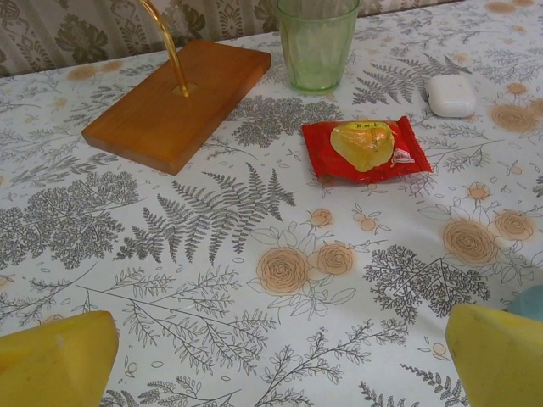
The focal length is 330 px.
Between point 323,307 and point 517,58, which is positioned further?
point 517,58

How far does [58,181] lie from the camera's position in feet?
1.078

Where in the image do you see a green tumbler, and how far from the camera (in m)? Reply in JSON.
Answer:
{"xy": [316, 43], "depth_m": 0.330}

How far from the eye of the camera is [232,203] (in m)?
0.297

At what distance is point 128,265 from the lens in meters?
0.265

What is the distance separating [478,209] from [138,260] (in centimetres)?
28.4

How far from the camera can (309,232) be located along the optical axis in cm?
27.3

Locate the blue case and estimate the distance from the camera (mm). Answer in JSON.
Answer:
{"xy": [530, 300], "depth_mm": 207}

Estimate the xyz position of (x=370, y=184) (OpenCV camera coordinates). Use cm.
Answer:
(8.7, -1.8, 29.9)

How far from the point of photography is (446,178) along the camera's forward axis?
0.297 metres

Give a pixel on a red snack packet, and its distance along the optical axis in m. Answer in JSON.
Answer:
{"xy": [366, 150], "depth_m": 0.305}

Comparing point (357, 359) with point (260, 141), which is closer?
point (357, 359)

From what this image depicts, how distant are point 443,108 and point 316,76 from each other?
0.137 meters

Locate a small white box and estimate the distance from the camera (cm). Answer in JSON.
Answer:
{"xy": [450, 95], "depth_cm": 33.9}

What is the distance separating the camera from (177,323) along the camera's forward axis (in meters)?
0.234

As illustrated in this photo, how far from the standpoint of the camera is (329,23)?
312 mm

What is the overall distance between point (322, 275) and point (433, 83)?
253 mm

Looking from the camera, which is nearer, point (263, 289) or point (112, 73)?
point (263, 289)

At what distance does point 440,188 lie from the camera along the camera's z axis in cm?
29.1

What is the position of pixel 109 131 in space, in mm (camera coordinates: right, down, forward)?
(-172, -76, 344)

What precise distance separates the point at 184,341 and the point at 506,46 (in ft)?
1.679
